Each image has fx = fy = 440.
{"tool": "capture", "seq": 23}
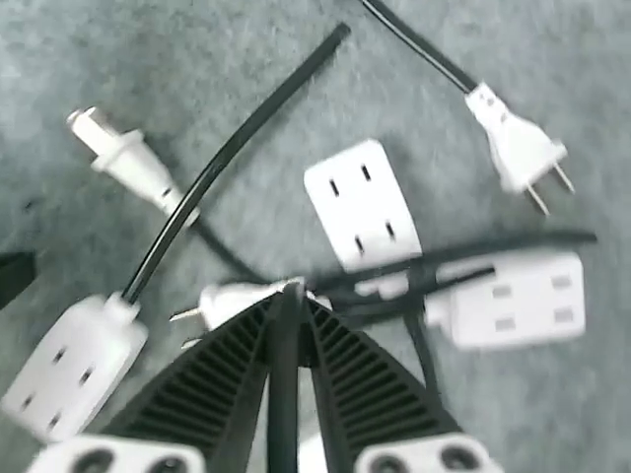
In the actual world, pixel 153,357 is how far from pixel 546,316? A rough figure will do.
about 6 inches
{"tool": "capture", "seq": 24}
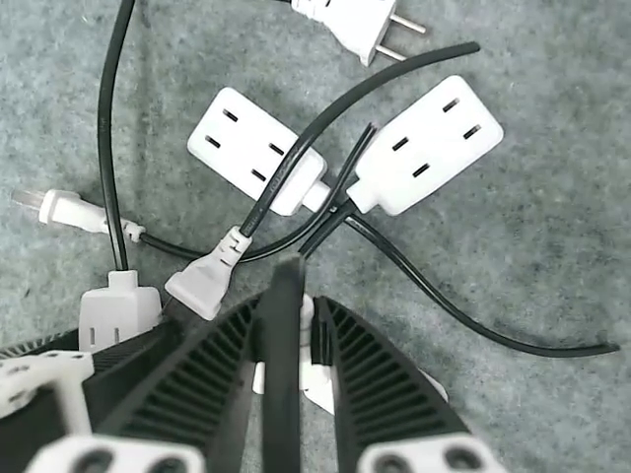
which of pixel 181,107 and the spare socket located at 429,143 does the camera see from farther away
pixel 181,107
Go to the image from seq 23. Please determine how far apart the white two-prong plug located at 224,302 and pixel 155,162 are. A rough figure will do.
about 2 inches
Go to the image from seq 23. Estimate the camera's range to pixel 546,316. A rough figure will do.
about 6 inches
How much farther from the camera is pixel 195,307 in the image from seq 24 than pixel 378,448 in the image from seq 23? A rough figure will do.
4 inches
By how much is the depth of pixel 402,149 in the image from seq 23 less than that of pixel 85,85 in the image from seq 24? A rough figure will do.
1 inch
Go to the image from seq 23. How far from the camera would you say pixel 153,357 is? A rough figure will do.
about 7 inches
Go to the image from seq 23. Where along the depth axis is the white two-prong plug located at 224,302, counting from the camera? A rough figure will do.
about 7 inches
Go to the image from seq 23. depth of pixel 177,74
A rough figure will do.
about 7 inches
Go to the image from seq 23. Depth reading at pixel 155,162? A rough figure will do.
about 6 inches
